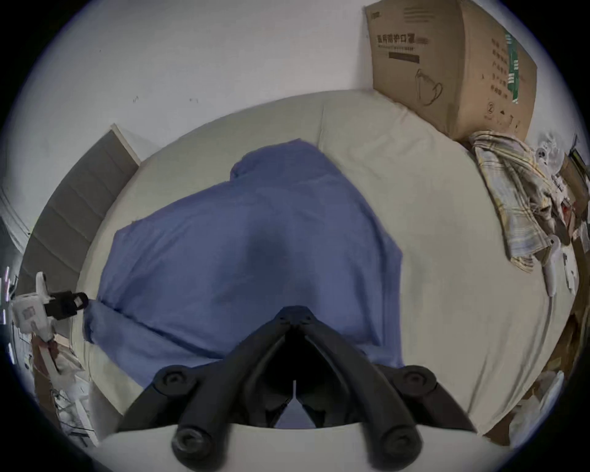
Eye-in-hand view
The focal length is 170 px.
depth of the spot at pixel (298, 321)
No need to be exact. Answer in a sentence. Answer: In this image, the depth of the spot at pixel (298, 321) is roughly 9cm.
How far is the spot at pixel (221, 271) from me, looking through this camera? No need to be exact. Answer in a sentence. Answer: The spot at pixel (221, 271) is at a depth of 21cm.
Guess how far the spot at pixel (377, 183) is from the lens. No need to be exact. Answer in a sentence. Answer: The depth of the spot at pixel (377, 183) is 24cm.
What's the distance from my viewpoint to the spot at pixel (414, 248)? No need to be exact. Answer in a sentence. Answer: In this image, the depth of the spot at pixel (414, 248) is roughly 18cm.
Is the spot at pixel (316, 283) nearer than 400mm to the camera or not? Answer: yep
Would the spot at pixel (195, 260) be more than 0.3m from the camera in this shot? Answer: nope
